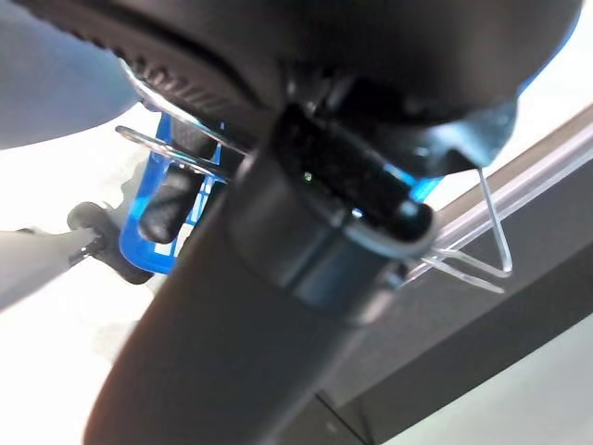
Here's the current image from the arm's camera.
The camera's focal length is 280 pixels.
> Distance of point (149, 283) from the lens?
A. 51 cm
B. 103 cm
A
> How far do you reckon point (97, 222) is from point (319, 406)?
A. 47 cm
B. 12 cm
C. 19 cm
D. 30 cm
A
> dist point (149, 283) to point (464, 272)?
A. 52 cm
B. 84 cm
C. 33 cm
A
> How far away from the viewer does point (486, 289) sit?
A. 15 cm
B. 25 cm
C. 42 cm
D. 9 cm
C
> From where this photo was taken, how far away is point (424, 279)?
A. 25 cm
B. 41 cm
B
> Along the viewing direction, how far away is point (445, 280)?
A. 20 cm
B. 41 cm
B
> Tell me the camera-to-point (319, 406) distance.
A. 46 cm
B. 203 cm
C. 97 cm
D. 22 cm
A
